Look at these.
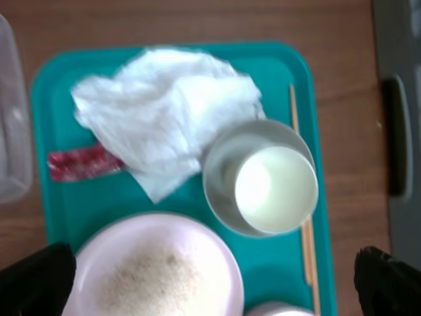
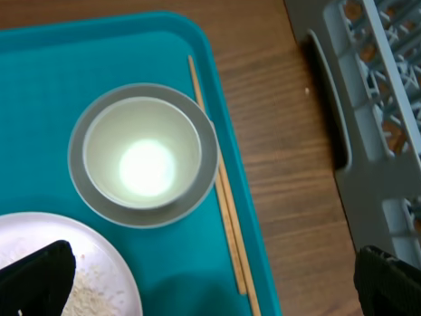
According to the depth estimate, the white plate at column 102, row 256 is 10.0 inches from the camera.
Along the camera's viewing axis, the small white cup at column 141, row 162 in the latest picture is 10.8 inches out.
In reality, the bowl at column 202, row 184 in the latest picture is 4.6 inches wide.
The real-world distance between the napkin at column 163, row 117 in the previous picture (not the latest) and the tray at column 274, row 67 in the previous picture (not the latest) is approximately 5.6 inches.
